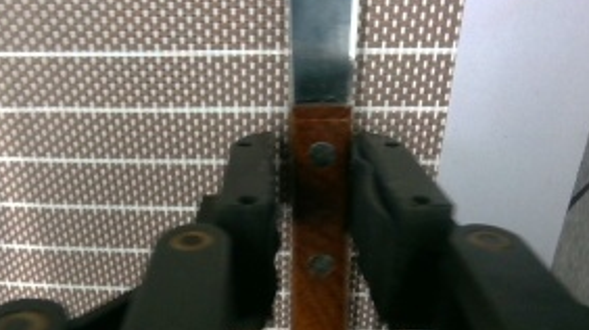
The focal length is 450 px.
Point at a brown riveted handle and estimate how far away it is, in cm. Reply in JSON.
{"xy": [320, 122], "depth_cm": 9.2}
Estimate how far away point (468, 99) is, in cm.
10.8
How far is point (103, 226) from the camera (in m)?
0.13
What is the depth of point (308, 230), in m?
0.10
